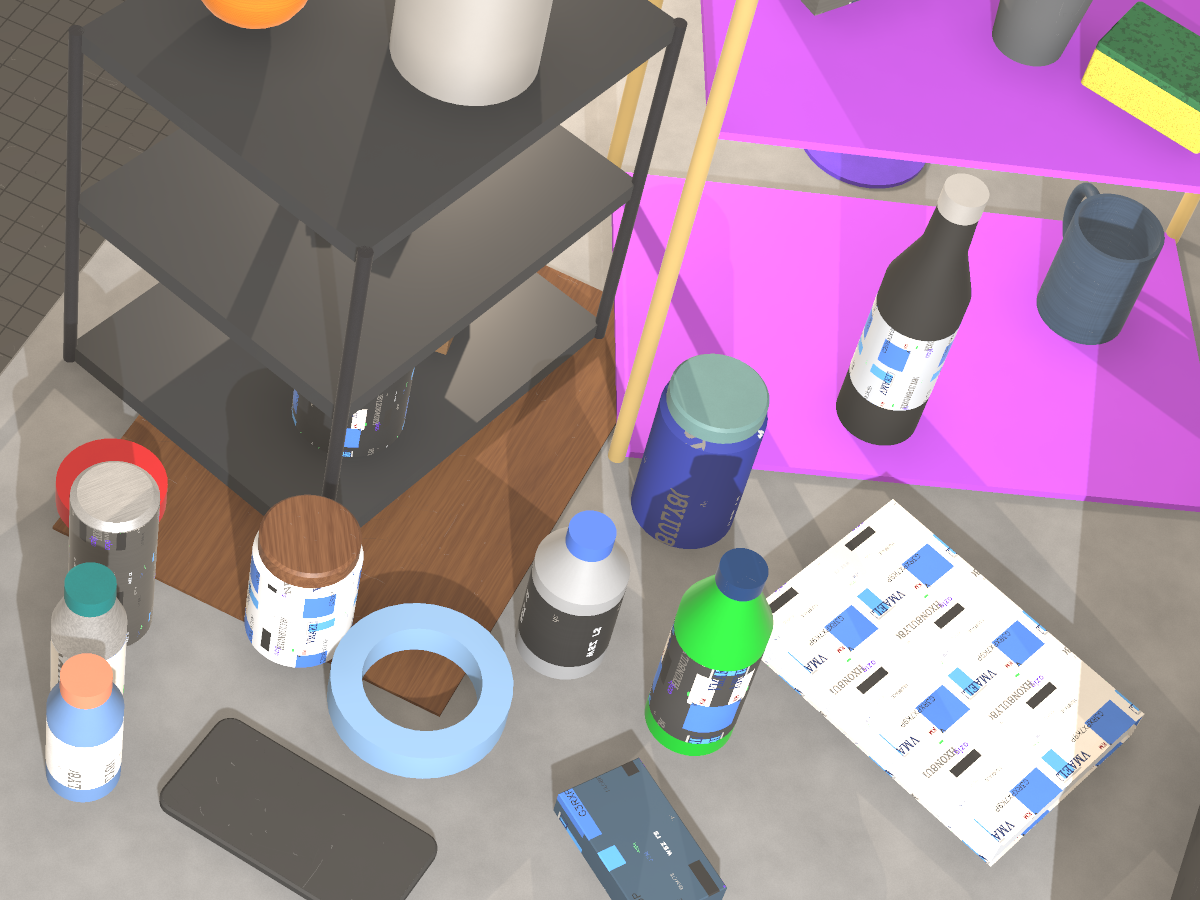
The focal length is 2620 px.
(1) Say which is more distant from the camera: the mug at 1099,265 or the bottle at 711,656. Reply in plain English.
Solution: The mug is further away.
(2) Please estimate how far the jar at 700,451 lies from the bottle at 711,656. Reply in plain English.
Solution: Best guess: 0.16 m.
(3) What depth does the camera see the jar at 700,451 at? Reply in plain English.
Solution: Its depth is about 1.68 m.
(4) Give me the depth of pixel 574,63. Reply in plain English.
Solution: Around 1.60 m.
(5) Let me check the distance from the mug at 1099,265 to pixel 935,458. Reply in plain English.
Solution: Somewhere around 0.19 m.
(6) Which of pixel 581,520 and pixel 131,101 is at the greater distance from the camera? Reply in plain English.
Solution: Pixel 131,101, it's more distant.
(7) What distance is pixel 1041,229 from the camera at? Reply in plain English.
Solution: Looks like 2.01 m.
